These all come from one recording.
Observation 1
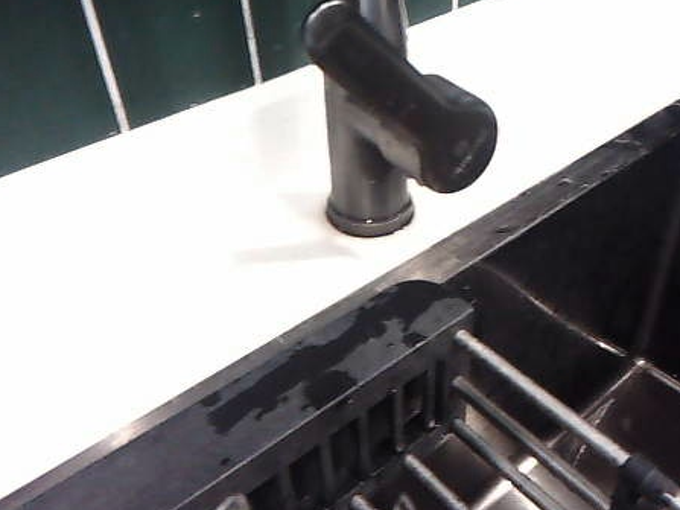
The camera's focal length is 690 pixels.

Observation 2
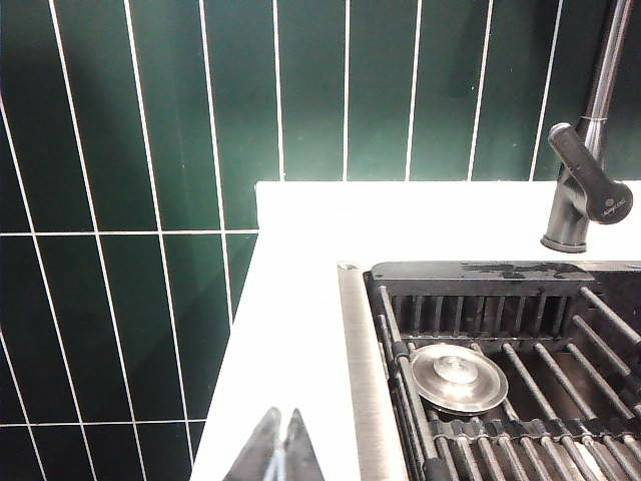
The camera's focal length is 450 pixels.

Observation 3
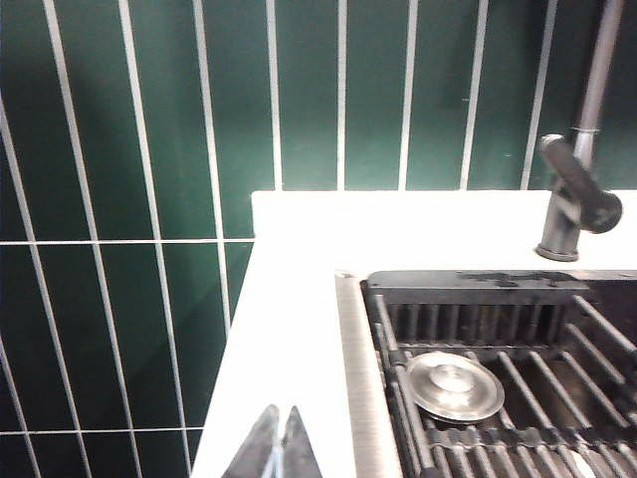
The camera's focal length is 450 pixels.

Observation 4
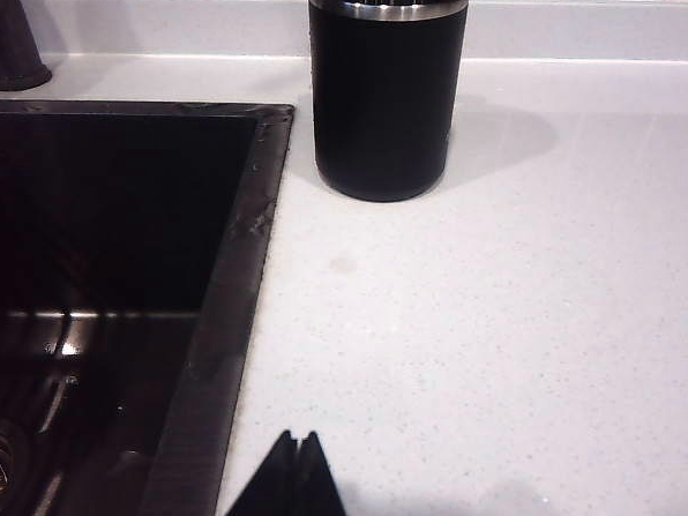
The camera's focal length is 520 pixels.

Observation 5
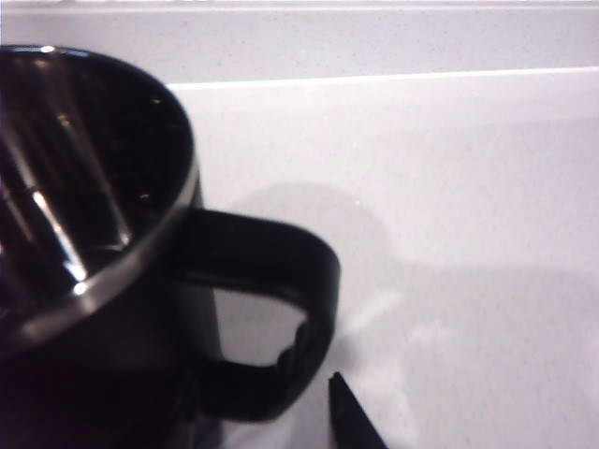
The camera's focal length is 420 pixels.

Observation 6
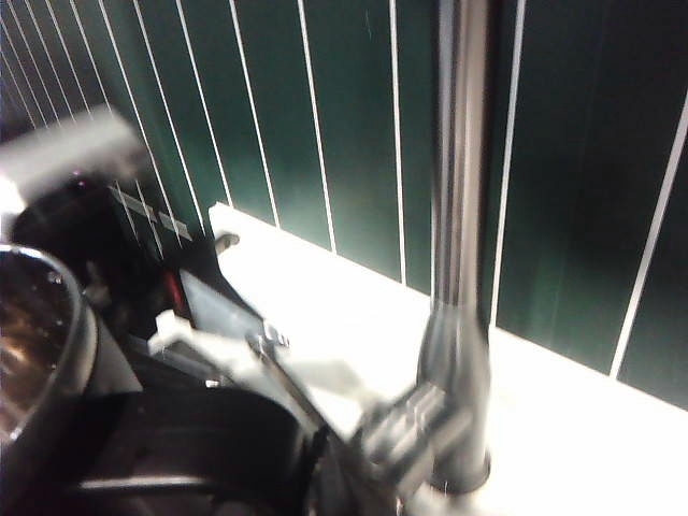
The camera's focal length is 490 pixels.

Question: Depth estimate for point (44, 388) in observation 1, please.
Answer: 30.1 centimetres.

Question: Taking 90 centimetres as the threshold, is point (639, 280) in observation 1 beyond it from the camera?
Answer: No.

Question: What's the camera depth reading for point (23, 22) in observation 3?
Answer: 48.6 centimetres.

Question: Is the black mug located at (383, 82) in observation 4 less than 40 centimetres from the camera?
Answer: Yes.

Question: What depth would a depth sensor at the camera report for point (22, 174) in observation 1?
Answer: 32.8 centimetres.

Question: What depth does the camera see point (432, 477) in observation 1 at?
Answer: 32.1 centimetres.

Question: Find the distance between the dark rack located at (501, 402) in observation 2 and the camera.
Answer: 37.6 centimetres.

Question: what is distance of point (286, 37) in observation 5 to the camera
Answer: 29.2 centimetres.

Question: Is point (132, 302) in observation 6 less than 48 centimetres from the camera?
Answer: Yes.

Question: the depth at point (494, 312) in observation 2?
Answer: 44.5 centimetres.

